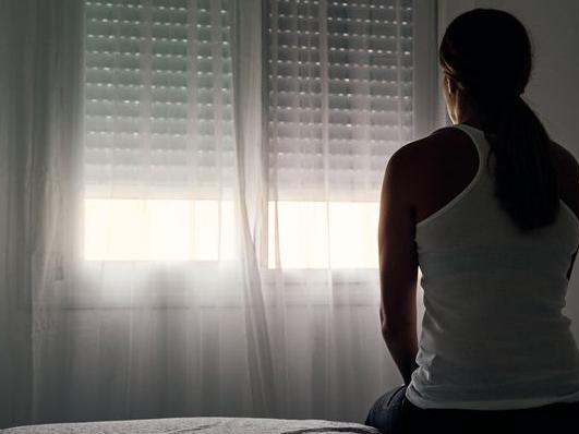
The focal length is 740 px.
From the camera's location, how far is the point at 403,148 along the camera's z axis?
3.65 ft

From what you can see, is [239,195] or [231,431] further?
[239,195]

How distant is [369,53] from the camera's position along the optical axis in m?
2.47

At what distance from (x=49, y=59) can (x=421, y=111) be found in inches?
47.3

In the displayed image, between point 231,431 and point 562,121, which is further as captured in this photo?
point 562,121

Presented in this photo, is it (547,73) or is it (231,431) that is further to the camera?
(547,73)

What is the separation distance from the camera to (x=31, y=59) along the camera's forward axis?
7.46 ft

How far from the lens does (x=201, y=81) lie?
238 centimetres

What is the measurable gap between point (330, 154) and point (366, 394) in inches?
31.6

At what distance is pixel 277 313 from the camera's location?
7.74 feet

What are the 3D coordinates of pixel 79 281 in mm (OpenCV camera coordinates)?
(-648, 200, 2308)

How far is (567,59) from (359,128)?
846 mm

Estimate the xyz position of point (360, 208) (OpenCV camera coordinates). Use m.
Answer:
(0.23, -0.03, 2.43)

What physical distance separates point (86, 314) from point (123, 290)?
13cm

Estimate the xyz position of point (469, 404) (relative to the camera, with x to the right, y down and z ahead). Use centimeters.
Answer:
(25, 26, 101)

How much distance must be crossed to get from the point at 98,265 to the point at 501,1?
165 centimetres

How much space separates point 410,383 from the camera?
1.13m

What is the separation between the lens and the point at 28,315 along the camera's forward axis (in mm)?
2290

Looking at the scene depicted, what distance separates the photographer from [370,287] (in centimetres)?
244

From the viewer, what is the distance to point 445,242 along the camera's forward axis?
1.05m

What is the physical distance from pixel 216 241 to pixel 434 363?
138cm
